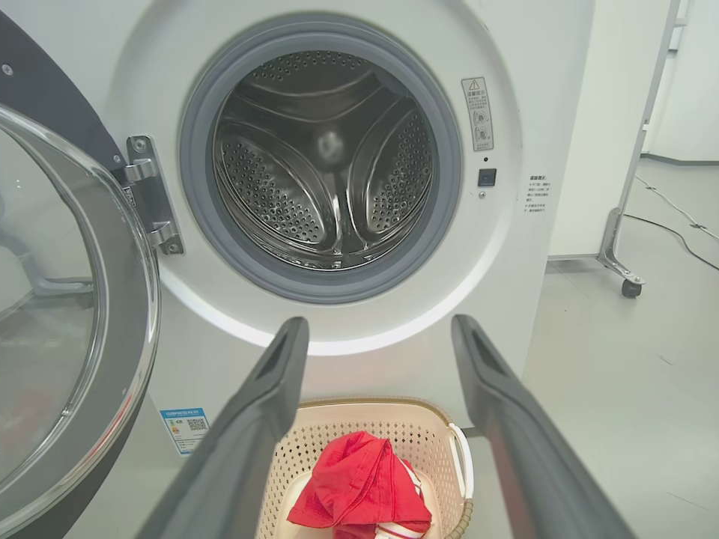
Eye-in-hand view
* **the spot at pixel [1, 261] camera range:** 27.4 cm.
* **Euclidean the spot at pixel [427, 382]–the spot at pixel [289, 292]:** 26.8 cm.
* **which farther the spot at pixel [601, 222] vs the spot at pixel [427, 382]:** The spot at pixel [601, 222].
